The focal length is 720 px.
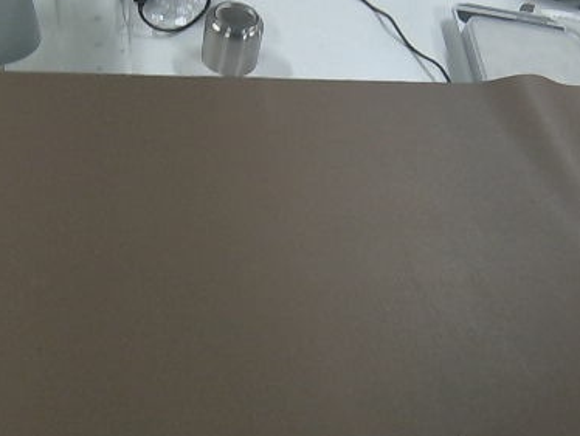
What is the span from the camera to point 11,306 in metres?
0.402

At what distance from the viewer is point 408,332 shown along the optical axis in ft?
1.446

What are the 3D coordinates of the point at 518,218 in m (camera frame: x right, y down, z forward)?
(0.167, 0.000, 0.521)

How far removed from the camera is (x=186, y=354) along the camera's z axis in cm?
40.4

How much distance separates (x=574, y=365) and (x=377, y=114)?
235 millimetres

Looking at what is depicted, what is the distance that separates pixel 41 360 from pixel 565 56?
650mm

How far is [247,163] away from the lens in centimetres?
50.2

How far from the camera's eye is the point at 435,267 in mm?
477

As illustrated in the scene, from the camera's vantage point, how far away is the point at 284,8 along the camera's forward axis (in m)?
0.804

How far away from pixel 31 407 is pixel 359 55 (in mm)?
531

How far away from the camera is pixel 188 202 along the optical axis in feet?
1.545

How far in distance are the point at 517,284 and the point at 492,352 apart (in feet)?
0.201

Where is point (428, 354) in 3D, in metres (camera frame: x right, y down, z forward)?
(0.084, 0.082, 0.434)

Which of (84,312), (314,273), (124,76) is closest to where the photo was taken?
(84,312)

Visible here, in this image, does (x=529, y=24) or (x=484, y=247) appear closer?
(x=484, y=247)

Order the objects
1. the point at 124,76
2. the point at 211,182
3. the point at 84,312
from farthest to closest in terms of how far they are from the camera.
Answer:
the point at 124,76 → the point at 211,182 → the point at 84,312

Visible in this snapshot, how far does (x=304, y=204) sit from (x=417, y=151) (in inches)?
4.38

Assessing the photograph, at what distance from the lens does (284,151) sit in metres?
0.517

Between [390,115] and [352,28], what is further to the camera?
[352,28]

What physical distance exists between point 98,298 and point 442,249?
0.226m

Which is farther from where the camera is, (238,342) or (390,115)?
(390,115)

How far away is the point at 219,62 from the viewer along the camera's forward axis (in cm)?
69.9

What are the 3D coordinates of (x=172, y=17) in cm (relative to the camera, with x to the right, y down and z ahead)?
(-12.0, -20.5, 74.1)
